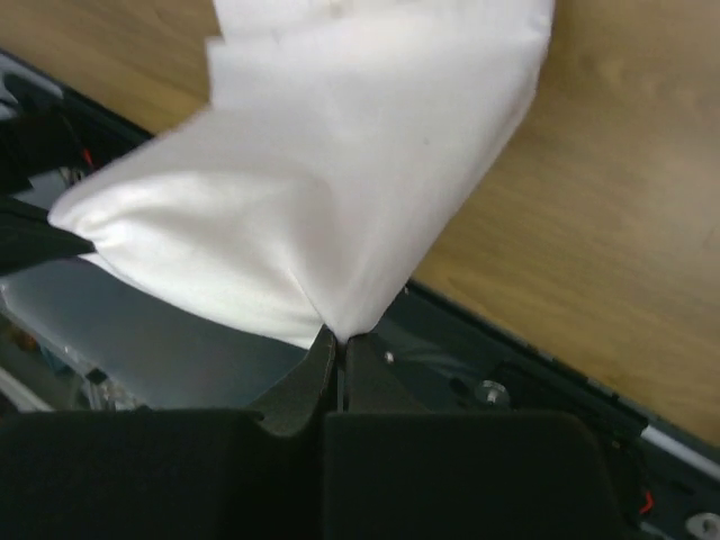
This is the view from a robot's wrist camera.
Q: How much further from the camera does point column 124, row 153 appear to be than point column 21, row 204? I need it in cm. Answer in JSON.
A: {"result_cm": 21.2}
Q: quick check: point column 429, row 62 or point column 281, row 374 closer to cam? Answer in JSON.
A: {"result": "point column 429, row 62"}
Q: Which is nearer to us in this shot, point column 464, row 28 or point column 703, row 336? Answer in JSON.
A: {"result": "point column 464, row 28"}
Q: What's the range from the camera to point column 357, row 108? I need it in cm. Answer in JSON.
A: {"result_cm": 27.0}
